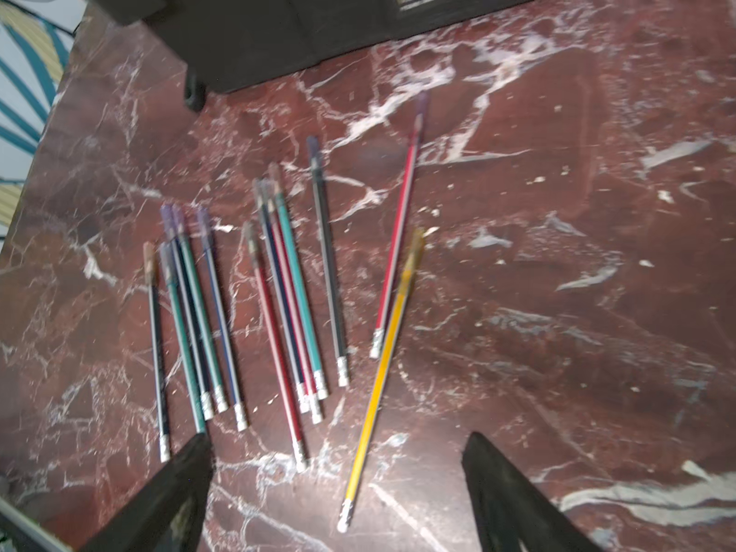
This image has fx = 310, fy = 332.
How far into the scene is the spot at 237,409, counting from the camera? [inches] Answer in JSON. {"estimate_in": 9.6}
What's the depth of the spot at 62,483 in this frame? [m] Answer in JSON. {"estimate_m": 0.285}
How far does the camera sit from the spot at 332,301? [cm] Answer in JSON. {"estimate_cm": 24.0}
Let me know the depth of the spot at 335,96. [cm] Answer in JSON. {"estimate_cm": 28.8}
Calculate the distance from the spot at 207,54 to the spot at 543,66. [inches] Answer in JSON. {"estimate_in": 11.2}
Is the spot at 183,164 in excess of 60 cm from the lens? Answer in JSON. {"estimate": false}
